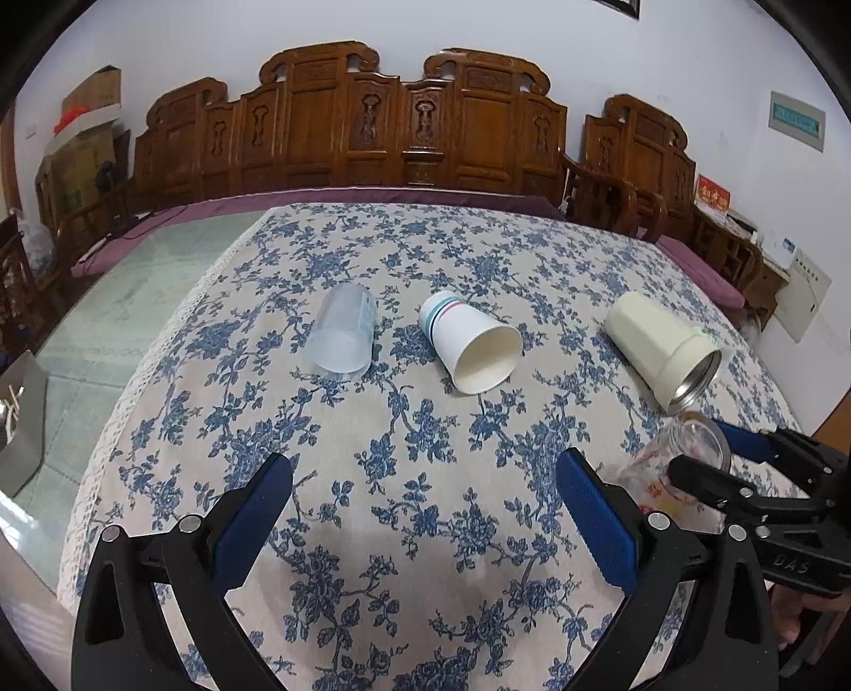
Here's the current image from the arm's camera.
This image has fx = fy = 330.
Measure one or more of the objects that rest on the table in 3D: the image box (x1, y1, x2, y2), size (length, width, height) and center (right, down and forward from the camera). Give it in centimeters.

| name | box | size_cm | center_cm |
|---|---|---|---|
| white paper cup | [419, 291, 522, 395] | [8.1, 7.2, 6.6] | [3.7, -0.8, 29.5] |

